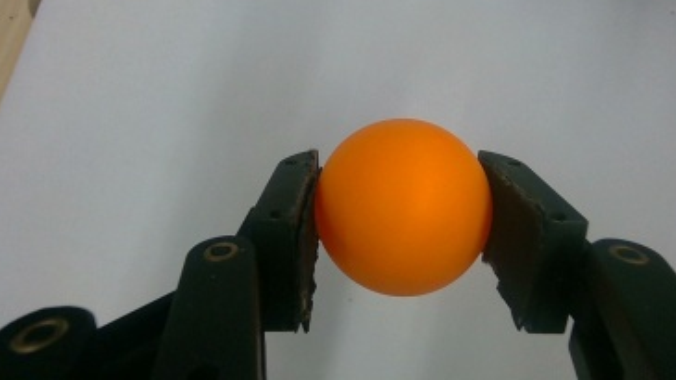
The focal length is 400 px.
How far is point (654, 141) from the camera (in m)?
0.21
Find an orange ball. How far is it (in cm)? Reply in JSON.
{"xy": [402, 199], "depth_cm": 7.4}
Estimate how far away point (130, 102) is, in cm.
25.3
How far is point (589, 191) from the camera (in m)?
0.21
